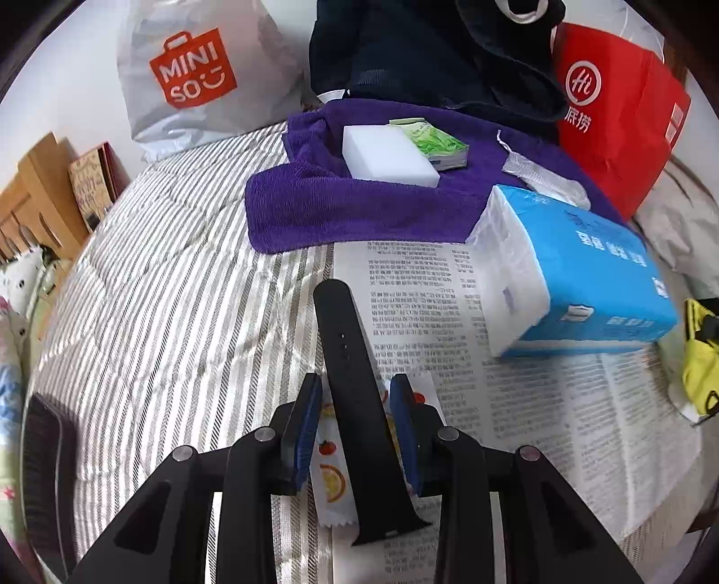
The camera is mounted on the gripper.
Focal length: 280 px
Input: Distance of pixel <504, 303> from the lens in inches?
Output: 5.0 in
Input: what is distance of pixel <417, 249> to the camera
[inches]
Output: 6.9 in
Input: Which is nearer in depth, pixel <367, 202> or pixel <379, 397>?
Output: pixel <379, 397>
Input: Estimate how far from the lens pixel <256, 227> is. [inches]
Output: 6.4 in
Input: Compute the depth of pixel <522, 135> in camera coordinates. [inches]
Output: 10.2 in
